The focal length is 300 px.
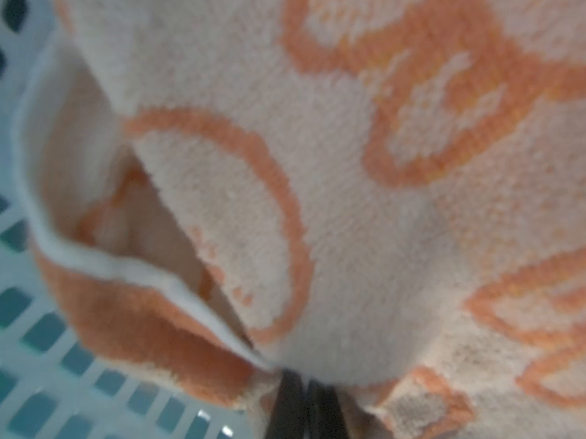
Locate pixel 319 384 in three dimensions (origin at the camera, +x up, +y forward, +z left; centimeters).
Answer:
(-4.0, 8.0, -0.7)

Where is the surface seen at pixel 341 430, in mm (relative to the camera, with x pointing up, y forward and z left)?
(-44, 67, -11)

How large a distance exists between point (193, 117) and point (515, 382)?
9.4cm

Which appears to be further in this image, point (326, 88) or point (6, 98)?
point (6, 98)

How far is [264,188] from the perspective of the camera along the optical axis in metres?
0.061

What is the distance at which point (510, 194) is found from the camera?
52mm

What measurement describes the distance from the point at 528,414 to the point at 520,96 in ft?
0.252

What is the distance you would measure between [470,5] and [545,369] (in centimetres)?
7.5

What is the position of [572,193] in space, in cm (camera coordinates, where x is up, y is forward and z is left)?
(0.4, 5.0, -4.8)

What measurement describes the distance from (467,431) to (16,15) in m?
0.152

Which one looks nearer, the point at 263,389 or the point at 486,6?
the point at 486,6

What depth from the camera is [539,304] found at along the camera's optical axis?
6.0 centimetres

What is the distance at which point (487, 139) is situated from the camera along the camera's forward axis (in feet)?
0.163

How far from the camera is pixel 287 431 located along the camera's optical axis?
0.222 feet

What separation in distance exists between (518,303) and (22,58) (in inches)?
4.97

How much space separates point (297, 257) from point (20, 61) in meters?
0.082

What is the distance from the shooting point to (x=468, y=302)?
0.219 feet

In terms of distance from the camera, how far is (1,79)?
7.8cm

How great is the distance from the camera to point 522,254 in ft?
0.184

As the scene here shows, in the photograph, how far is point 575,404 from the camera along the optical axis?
7.2 cm

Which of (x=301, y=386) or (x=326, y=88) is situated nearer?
(x=326, y=88)
